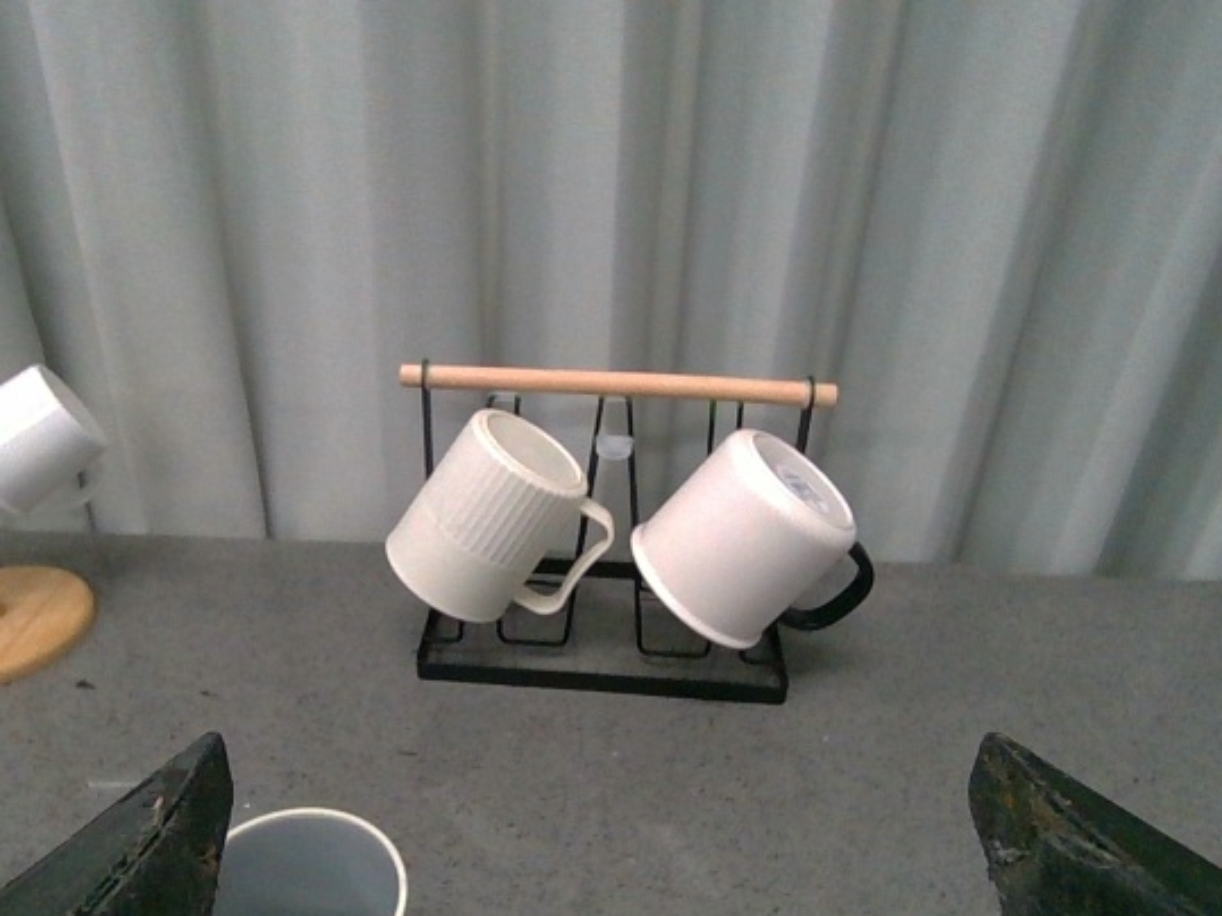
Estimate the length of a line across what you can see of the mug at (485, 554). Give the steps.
Physical size ≈ 11.5 cm
Opposite edges: (442, 612), (565, 449)
Size in the image = √((565 - 442)² + (612 - 449)²) = 204 px
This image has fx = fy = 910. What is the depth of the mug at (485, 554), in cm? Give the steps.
Distance from the camera = focal length · physical size / size in the image = 910 · 11.5 / 204 = 51.3 cm
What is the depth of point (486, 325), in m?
0.638
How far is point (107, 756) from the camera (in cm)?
49.9
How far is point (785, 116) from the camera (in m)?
0.547
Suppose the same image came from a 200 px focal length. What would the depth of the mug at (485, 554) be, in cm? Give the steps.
Distance from the camera = focal length · physical size / size in the image = 200 · 11.5 / 204 = 11.3 cm
